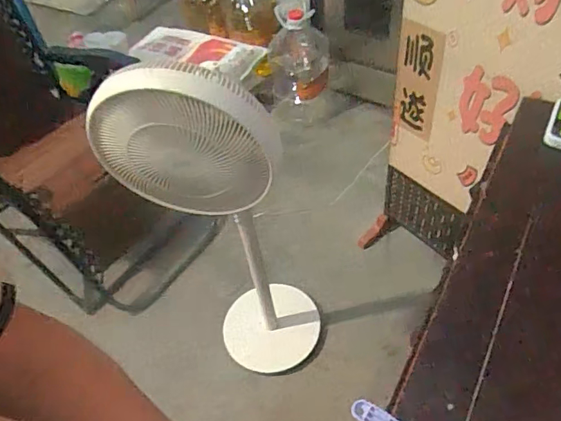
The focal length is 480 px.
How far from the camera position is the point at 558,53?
0.984 metres

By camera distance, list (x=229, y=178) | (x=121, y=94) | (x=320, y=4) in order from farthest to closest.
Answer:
(x=320, y=4)
(x=229, y=178)
(x=121, y=94)

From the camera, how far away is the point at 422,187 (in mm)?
1626

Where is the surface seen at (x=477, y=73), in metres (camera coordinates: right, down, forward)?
(0.493, -0.344, 1.176)

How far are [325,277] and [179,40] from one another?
147.3cm

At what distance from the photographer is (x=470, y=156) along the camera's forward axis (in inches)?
53.17

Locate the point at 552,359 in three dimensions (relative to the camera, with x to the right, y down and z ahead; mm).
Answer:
(414, 227, 704)

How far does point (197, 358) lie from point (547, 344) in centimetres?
115.9

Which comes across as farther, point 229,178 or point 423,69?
point 423,69

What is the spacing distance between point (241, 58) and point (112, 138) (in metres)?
1.625

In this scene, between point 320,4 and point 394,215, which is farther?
point 320,4

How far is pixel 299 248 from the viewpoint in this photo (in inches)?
73.58

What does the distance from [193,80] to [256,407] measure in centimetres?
111.2

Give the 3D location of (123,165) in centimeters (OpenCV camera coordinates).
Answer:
(-28.5, -8.2, 91.4)

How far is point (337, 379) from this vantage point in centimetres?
153.1

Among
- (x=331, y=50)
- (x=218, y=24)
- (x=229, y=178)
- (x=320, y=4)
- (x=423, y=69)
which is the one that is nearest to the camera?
(x=229, y=178)

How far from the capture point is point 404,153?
5.254ft

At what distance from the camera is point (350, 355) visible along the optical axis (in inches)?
61.88

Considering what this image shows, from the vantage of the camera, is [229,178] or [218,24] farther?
[218,24]

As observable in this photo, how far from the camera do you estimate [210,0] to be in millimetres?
2611

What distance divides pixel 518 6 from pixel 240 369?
50.79 inches

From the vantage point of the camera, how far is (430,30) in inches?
48.12

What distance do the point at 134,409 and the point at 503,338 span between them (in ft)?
1.822
